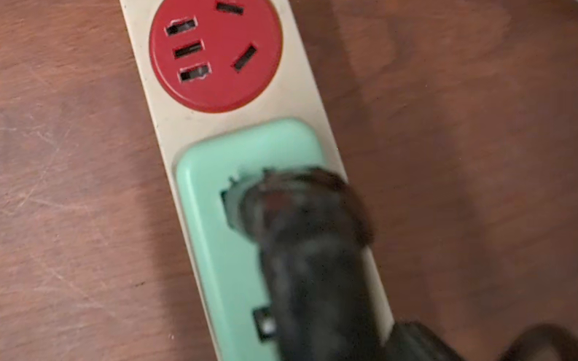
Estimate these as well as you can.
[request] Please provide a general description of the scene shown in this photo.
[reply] The photo shows a cream-coloured power strip lying on a brown wood-grain surface. The strip has a round red socket and a mint-green section with dark openings. A blurry black object extends over the mint-green section from the lower part of the view.
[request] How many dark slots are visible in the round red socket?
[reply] Five slots
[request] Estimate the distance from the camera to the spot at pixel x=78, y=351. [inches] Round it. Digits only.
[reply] 6
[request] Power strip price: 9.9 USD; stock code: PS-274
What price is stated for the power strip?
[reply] 9.9 USD
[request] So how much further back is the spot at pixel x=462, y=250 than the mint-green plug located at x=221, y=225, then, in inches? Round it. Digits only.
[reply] 2
